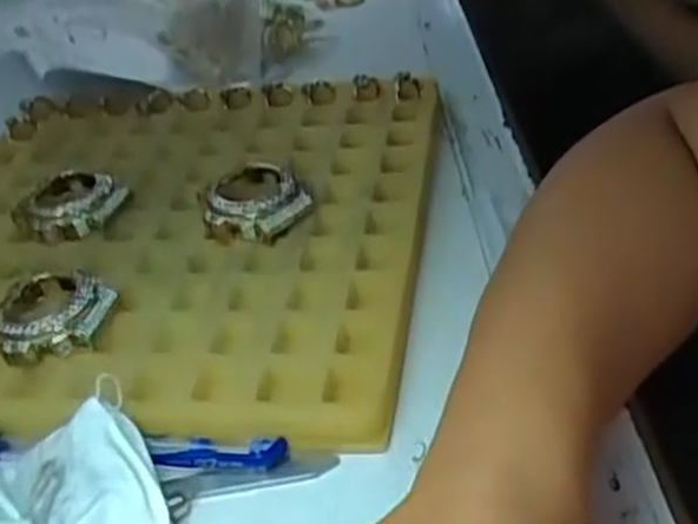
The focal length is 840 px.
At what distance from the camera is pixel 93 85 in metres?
0.508

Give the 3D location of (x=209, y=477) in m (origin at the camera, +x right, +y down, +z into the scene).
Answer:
(-0.049, 0.076, 0.299)

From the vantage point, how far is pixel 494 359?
0.856 feet

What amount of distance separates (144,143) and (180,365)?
0.594 ft

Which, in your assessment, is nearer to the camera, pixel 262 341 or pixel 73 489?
pixel 73 489

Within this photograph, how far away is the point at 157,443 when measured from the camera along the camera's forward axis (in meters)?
0.308

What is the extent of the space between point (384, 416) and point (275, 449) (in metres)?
0.041

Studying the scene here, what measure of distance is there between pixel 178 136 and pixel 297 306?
17.4 cm

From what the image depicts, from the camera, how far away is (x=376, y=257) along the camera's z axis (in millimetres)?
362

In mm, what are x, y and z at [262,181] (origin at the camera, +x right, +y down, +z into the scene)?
(-42, -39, 414)

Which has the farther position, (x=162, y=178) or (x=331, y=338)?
(x=162, y=178)

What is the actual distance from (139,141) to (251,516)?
250mm

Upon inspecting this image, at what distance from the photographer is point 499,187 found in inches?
16.20

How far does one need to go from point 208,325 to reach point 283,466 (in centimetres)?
7.2

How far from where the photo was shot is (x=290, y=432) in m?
0.303

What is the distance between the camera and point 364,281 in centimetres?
35.1

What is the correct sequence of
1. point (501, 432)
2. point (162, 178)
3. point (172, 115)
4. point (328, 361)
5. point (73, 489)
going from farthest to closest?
point (172, 115), point (162, 178), point (328, 361), point (73, 489), point (501, 432)

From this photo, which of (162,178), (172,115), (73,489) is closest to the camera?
(73,489)

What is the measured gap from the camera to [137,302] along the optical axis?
360mm

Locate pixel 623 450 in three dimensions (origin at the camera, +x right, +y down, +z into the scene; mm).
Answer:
(92, 63, 283)

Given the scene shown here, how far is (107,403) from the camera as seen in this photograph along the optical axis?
30.1cm

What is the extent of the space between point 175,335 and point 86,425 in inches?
2.41

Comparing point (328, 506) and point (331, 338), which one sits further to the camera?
point (331, 338)
